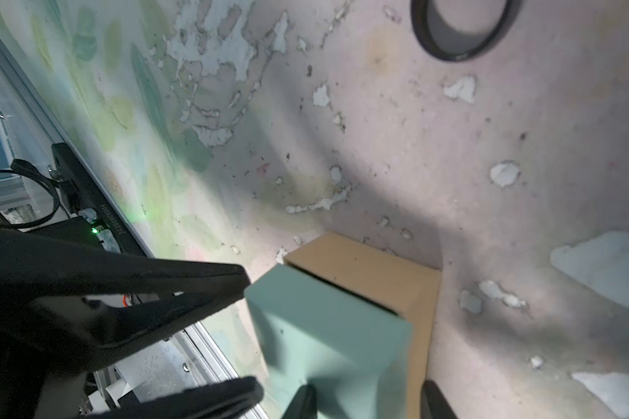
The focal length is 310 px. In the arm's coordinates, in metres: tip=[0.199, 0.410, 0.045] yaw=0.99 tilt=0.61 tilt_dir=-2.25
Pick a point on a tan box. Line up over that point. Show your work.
Tan box: at (370, 272)
Going straight down, the gripper lands at: (362, 394)
Offset right in the picture ≈ -0.010 m (measured in the arm's xy plane; from this camera angle, the point appears right of the landing spot)
Offset up in the picture ≈ 0.027 m
Picture right, in the arm's axes = (cos(yaw), sin(yaw)) = (cos(0.99), sin(0.99)) = (0.549, 0.836)
Picture up, in the arm's axes = (-sin(yaw), cos(yaw)) = (-0.836, 0.549)
Move = offset right · picture right + offset up · picture up = -0.010 · (0.549, 0.836) + 0.027 · (-0.836, 0.549) = (-0.028, 0.006) m
Target = tip + move = (0.199, 0.410) + (-0.028, 0.006) = (0.171, 0.416) m
Distance to move = √((-0.028)² + 0.006²) = 0.029 m
Lined up to begin with (within 0.02 m)? 0.029 ≥ 0.02, so no
